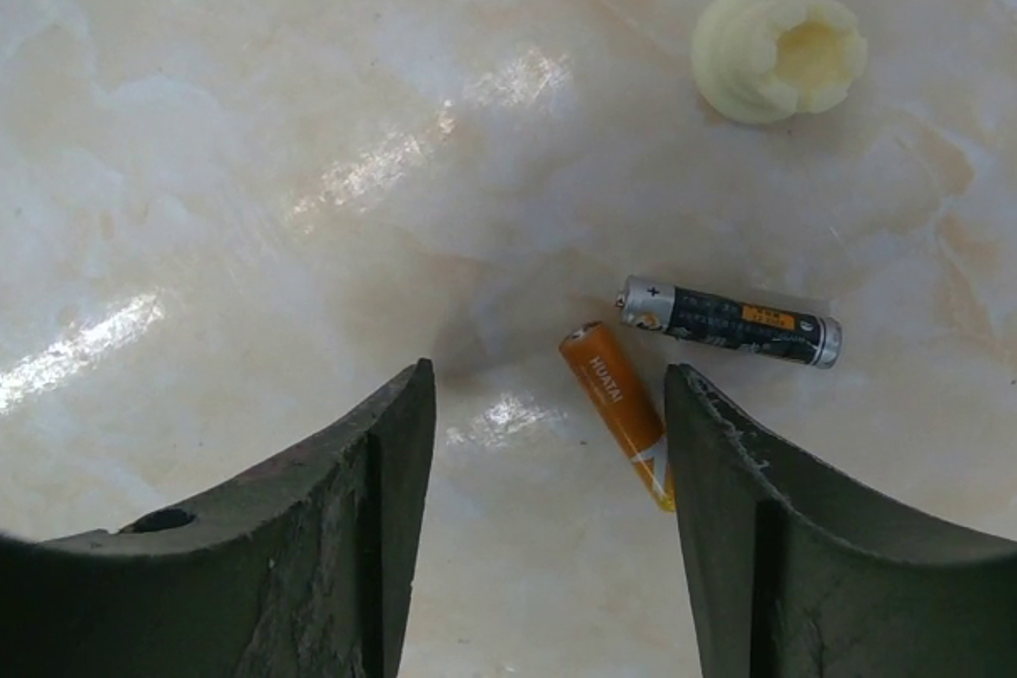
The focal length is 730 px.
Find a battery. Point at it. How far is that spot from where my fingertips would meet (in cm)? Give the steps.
Where the fingertips would meet: at (548, 380), depth ≈ 14.9 cm
Battery: at (693, 316), depth ≈ 13.8 cm
Forward = object depth - fingertip depth = 13.8 - 14.9 = -1.1 cm
Right of the fingertips ≈ 2.8 cm
Down from the fingertips ≈ -1.4 cm
Total distance = √(forward² + right² + down²) = √((-1.1)² + 2.8² + (-1.4)²) = 3.3 cm
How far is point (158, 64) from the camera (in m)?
0.137
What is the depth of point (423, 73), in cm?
13.4
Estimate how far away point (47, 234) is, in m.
0.150
